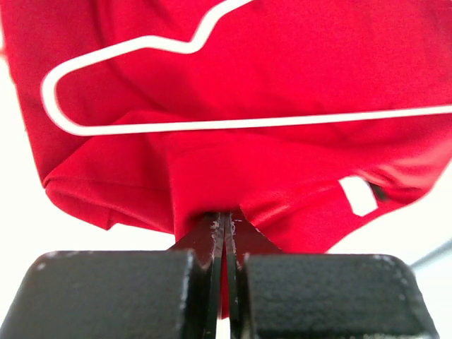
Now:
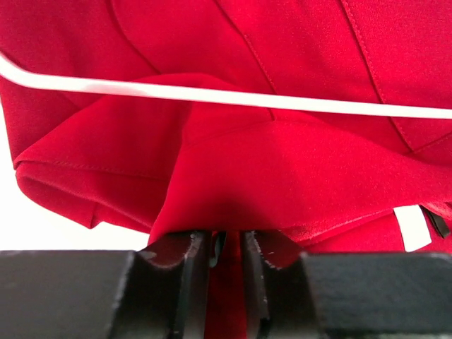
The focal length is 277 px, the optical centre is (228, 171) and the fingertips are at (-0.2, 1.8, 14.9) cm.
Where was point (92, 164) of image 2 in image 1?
[103, 179]
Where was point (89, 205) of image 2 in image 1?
[105, 211]
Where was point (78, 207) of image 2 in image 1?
[96, 213]
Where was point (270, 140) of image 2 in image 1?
[235, 150]
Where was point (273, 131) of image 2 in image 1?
[236, 144]
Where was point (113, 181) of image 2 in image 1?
[120, 189]
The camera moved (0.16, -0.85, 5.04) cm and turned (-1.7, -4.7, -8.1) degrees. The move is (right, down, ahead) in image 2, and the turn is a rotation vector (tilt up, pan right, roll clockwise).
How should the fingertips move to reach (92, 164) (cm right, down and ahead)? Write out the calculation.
In image 1: (103, 179)
Lens distortion: small
Without the rotation = (103, 179) rotated by (1.7, 4.7, 8.1) degrees = (130, 155)
Shift in x = 130 - 92 = 38 px
Pixels from centre = 130 - 228 = -98 px
Depth = (focal length × move right - pixels from centre × move ahead) / shift = (277 × 0.16 - (-98) × 5.04) / 38 = (44.32 - (-493.92)) / 38 = 538.24 / 38 = 14.2 cm
Right of the camera = (x - centre x) × depth / focal length = (92 - 228) × 14.2 / 277 = -7.0 cm
Down from the camera = (y - centre y) × depth / focal length = (164 - 171) × 14.2 / 277 = -0.4 cm
From the fingertips = (right, down, depth) - fingertips = (-7.0, -0.4, 14.2) - (-0.2, 1.8, 14.9) = (-6.8, -2.2, -0.7) cm
Is that point where the fingertips would close? no
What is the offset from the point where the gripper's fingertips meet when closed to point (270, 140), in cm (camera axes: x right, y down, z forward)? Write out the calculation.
In image 1: (235, 150)
Lens distortion: small
Without the rotation = (235, 150) rotated by (1.7, 4.7, 8.1) degrees = (261, 144)
Shift in x = 261 - 270 = -9 px, too small to triangulate
Estimated depth ≈ 13.1 cm
Right of the camera = (x - centre x) × depth / focal length = (270 - 228) × 13.1 / 277 = 2.0 cm
Down from the camera = (y - centre y) × depth / focal length = (140 - 171) × 13.1 / 277 = -1.5 cm
From the fingertips = (right, down, depth) - fingertips = (2.0, -1.5, 13.1) - (-0.2, 1.8, 14.9) = (2.2, -3.3, -1.8) cm
Is that point where the fingertips would close? no
